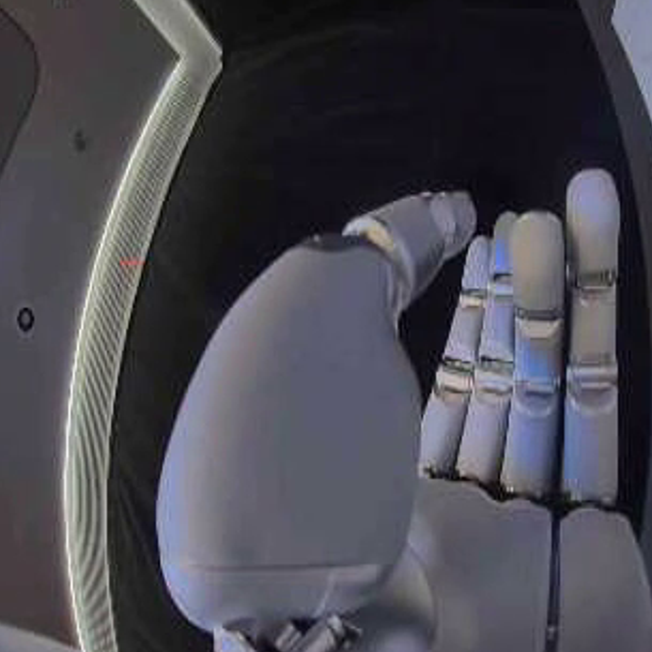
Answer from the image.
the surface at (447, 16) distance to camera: 55.5 centimeters
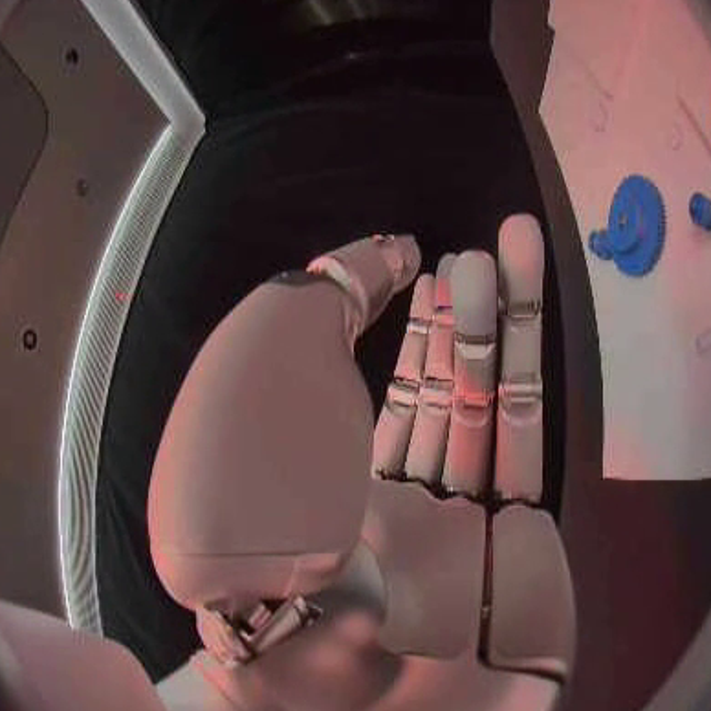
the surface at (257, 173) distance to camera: 81.8 centimeters
